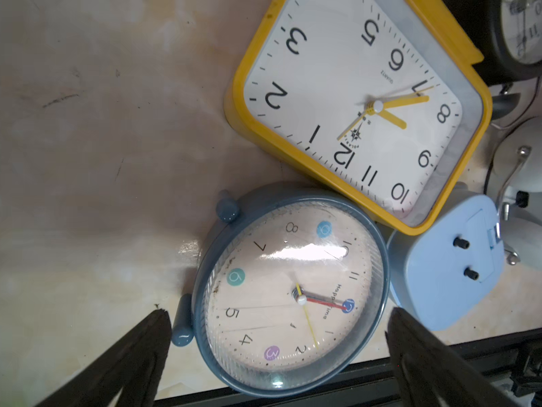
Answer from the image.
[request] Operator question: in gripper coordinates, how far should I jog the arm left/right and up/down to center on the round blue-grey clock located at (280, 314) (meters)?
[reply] Right 0.003 m, down 0.035 m.
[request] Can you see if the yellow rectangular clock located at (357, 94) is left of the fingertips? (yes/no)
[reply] No.
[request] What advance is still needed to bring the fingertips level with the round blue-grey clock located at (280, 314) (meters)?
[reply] About 0.030 m.
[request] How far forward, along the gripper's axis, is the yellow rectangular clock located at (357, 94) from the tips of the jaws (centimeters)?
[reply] About 7.3 cm.
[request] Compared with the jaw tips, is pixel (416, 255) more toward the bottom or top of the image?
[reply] Top.
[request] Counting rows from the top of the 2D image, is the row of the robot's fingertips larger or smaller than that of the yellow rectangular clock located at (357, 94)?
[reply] Larger.
